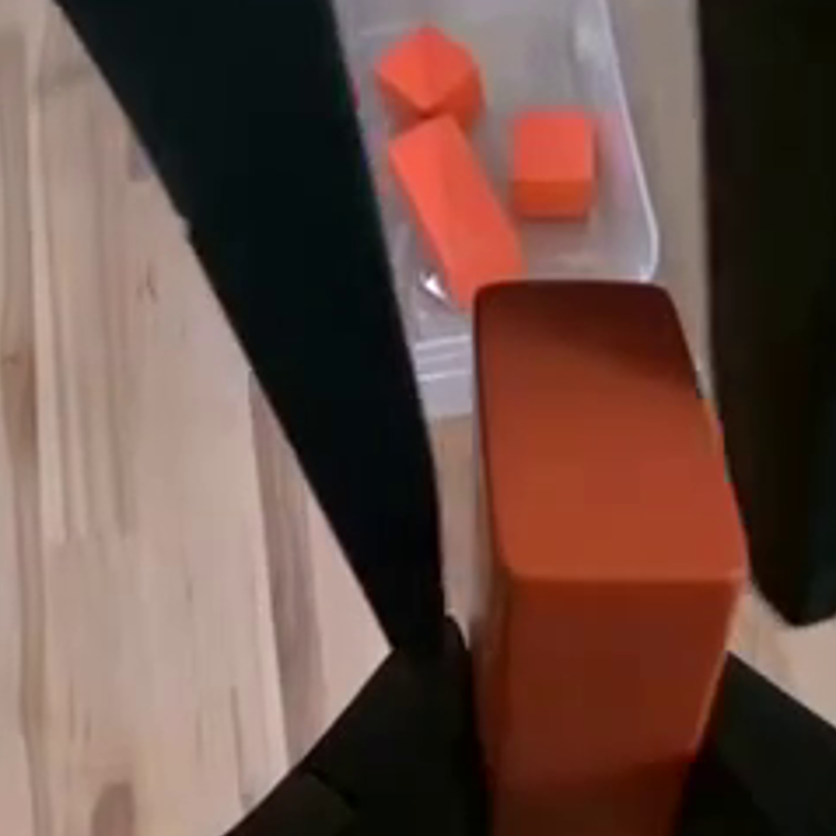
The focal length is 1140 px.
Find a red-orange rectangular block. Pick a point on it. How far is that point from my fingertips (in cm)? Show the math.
Where the fingertips would meet: at (549, 665), depth ≈ 10.9 cm
Red-orange rectangular block: at (613, 526), depth ≈ 6.8 cm
Ahead = object depth − fingertip depth = 6.8 − 10.9 = -4.1 cm
Right of the fingertips ≈ 0.0 cm
Down from the fingertips ≈ -1.5 cm
Total distance = √(ahead² + right² + down²) = √((-4.1)² + 0.0² + (-1.5)²) = 4.4 cm
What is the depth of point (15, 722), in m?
0.421
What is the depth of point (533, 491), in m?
0.070
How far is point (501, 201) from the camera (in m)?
0.452
